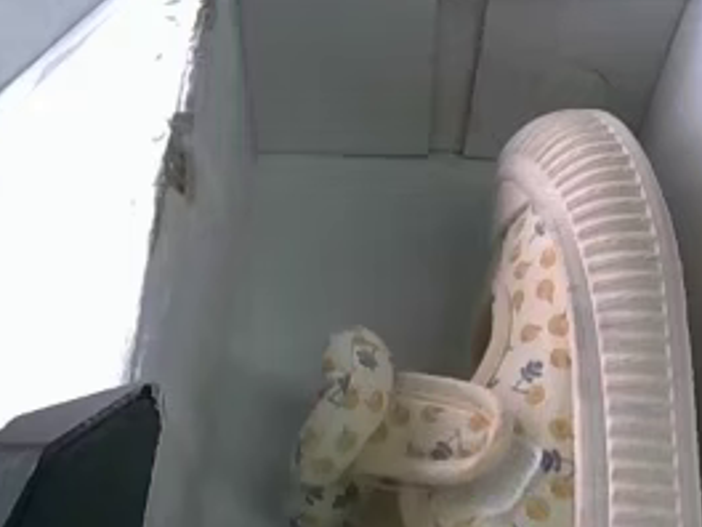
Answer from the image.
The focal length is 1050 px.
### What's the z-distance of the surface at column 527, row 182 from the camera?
21cm.

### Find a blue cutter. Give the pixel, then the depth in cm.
Not in frame.

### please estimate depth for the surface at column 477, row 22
25cm.

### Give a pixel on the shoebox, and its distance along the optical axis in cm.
column 456, row 395, 20cm

